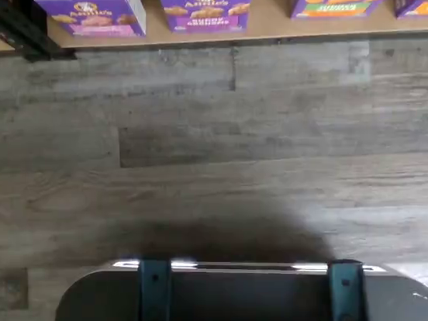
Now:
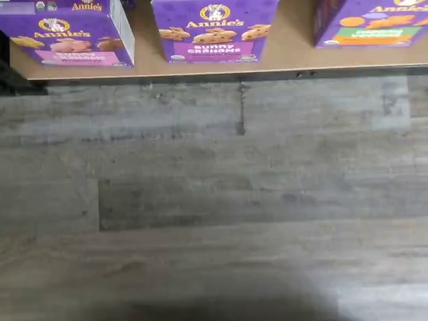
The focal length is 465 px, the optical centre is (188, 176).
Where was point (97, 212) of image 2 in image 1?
[118, 153]
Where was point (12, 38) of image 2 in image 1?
[52, 15]
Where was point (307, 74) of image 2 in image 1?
[285, 41]
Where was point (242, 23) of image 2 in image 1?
[227, 3]
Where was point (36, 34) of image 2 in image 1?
[71, 13]
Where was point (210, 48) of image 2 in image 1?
[205, 21]
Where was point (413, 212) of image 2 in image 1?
[369, 151]
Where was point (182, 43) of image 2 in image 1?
[182, 18]
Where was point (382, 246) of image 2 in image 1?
[343, 178]
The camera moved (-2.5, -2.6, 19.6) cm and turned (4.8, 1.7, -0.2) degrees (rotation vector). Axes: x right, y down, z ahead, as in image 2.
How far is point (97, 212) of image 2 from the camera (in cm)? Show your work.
In image 1: (118, 153)
Lens distortion: small
Without the rotation = (118, 153) rotated by (-4.8, -1.7, 0.2) degrees = (104, 192)
Disparity in y = 192 - 212 = -20 px
Pixels from centre = 192 - 176 = 16 px
Depth = (focal length * move down - pixels from centre * move ahead) / disparity = (465 * (-2.6) - 16 * 19.6) / (-20) = (-1209 - 313.6) / (-20) = -1522.6 / (-20) = 76.1 cm
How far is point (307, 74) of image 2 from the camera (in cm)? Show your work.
In image 1: (285, 41)
Lens distortion: small
Without the rotation = (285, 41) rotated by (-4.8, -1.7, 0.2) degrees = (269, 83)
Disparity in x = 269 - 307 = -38 px
Pixels from centre = 269 - 188 = 81 px
Depth = (focal length * move right - pixels from centre * move ahead) / disparity = (465 * (-2.5) - 81 * 19.6) / (-38) = (-1162.5 - 1587.6) / (-38) = -2750.1 / (-38) = 72.4 cm
